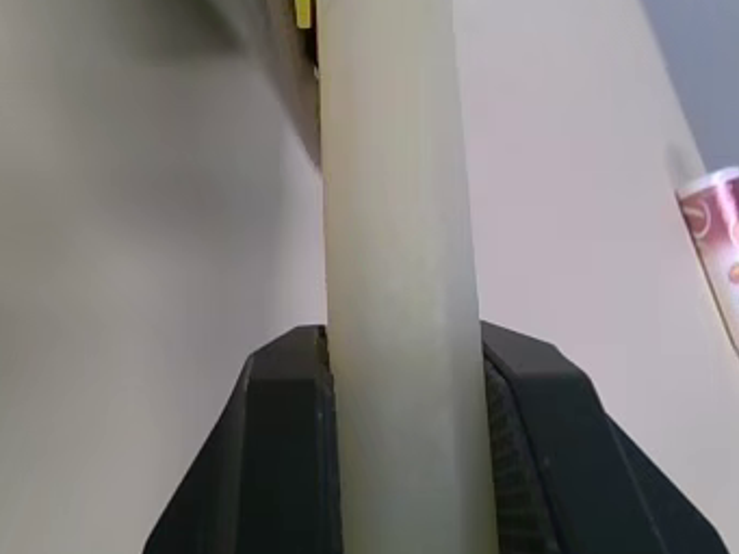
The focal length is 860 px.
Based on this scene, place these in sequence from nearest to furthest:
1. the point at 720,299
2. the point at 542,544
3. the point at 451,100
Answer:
the point at 542,544 < the point at 451,100 < the point at 720,299

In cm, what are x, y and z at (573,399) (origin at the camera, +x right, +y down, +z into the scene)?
(1.7, 1.1, 7.5)

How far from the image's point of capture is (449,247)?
3.33 inches

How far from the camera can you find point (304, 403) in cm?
7.3

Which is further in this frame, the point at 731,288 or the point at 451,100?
the point at 731,288

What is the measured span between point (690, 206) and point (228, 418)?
0.516 metres

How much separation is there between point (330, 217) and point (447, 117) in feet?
0.053

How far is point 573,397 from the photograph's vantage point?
75mm

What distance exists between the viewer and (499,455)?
0.075m

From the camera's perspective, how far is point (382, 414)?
0.078 metres

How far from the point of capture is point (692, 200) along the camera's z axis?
21.29 inches

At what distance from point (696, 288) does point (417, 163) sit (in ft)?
1.552

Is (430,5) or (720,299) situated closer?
(430,5)

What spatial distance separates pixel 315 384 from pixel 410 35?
0.039m

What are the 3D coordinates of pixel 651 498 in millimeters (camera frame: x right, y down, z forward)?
(21, 17, 66)

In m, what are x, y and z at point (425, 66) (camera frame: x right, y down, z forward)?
(0.006, -0.022, 0.091)

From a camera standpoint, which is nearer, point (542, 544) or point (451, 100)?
point (542, 544)

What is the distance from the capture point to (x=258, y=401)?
0.074m

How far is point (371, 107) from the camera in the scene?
89 millimetres

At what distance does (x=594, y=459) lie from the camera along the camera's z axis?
2.67 inches

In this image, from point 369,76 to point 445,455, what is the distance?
0.130 ft

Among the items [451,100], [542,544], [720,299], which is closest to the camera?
[542,544]

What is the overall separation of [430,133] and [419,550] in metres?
0.041
